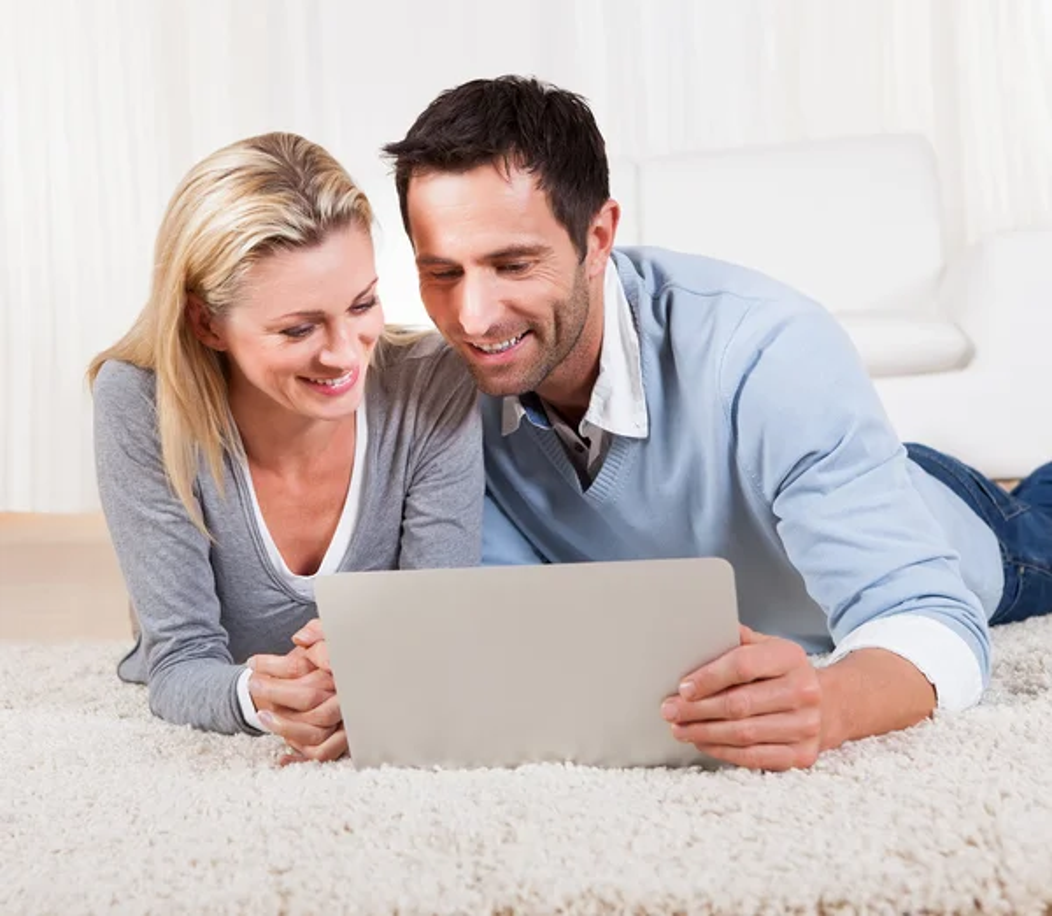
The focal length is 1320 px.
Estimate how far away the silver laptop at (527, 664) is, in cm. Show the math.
Edges: (328, 659), (740, 640)
Actual size ≈ 34.1 cm
Size in the image = √((740 - 328)² + (659 - 640)²) = 412 px
Distance = focal length × actual size / size in the image = 1320 × 34.1 / 412 = 109.3 cm
